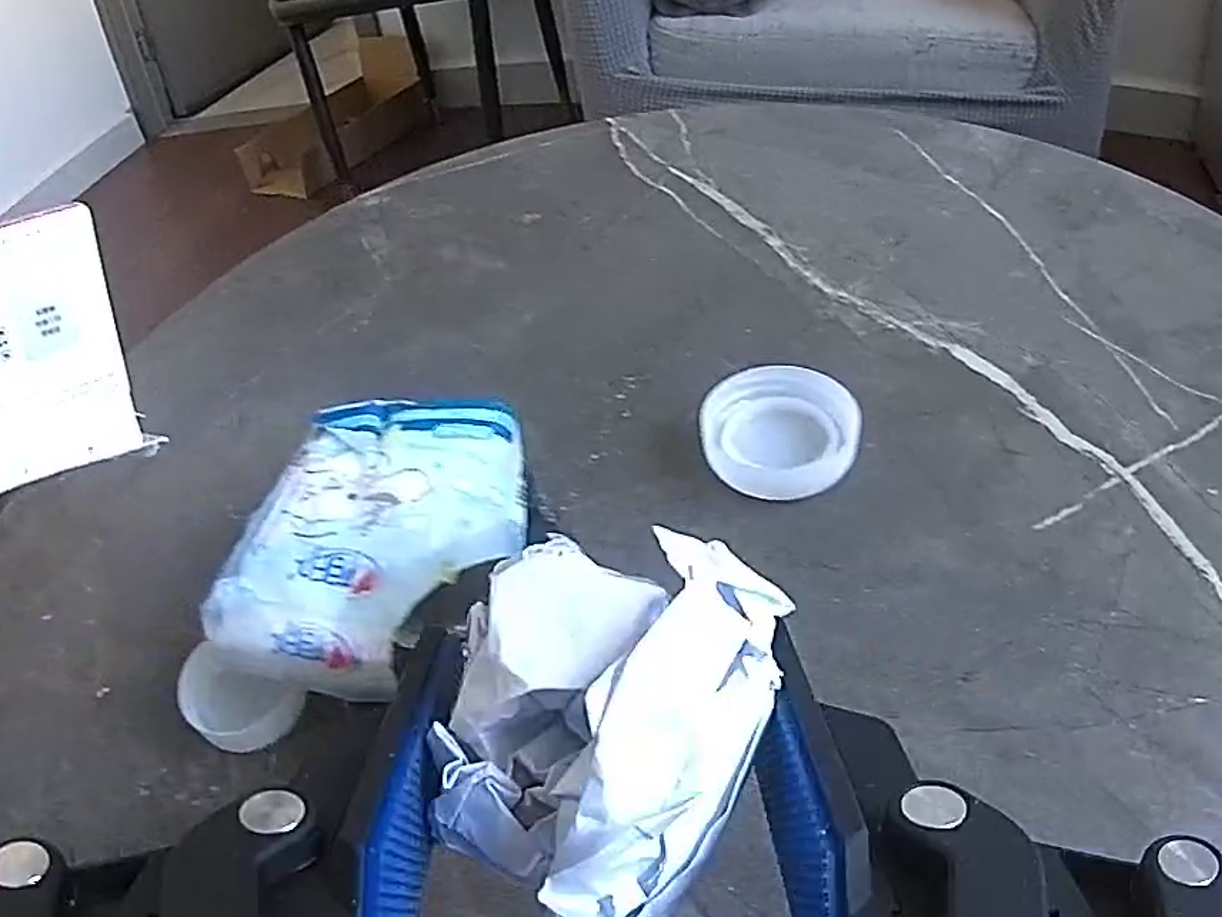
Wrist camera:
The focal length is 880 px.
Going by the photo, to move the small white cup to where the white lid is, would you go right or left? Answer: right
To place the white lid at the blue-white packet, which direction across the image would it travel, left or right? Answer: left
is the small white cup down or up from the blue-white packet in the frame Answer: down
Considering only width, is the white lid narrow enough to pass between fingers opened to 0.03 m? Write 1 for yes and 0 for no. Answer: 0
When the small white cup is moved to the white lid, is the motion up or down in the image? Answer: up
